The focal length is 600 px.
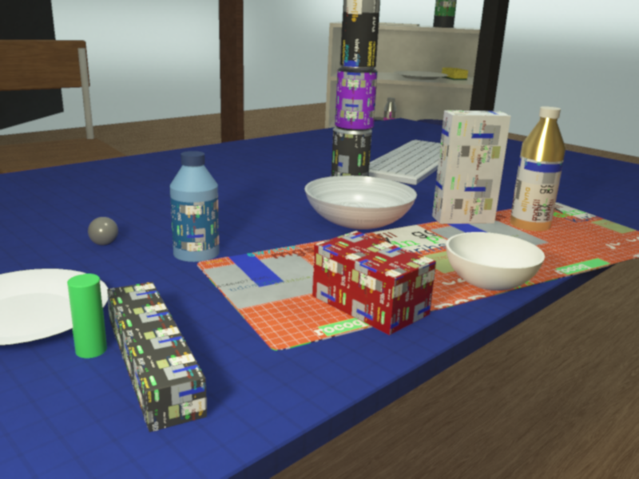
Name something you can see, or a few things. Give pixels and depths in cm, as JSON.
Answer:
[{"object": "bowl", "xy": [496, 255], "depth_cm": 80.2}, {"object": "can", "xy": [351, 152], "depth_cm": 111.9}, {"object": "keyboard", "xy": [407, 163], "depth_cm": 128.5}, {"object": "box", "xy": [156, 358], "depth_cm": 50.6}]

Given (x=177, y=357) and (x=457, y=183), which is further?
(x=457, y=183)

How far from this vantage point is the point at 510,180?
4.116 feet

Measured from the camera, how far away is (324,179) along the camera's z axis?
1.009m

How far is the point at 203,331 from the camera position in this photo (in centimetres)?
62.6

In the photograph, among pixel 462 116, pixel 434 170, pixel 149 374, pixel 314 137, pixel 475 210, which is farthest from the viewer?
pixel 314 137

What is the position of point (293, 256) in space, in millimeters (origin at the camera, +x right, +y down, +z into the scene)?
(-36, 24, 820)

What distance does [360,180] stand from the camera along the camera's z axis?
1.030 metres

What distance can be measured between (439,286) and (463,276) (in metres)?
0.033

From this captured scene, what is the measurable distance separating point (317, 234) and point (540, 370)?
121.5cm

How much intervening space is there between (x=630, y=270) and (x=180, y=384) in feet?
8.435

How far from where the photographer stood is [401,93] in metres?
2.485

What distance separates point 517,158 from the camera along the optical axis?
1447 mm

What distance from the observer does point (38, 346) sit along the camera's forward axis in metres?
0.587

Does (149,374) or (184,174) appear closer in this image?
(149,374)

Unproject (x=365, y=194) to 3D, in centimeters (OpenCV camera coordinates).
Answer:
(7.9, -7.7, 102.6)

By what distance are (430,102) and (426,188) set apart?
4.650 feet

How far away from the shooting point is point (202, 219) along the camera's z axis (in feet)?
2.550
